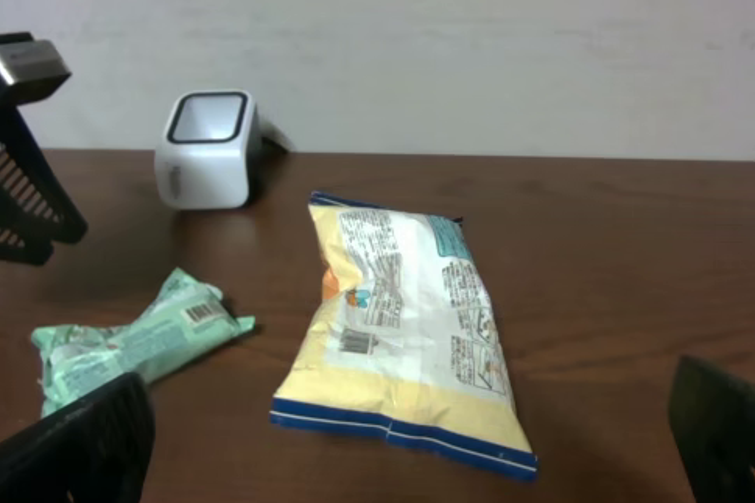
Horizontal direction the green packet must be moved in the image to align with the gripper: right.
Relative to the green packet, the barcode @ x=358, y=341 is on the right in the image.
Which way the green packet moves to reach the bag @ x=399, y=376, left or right in the image: right.
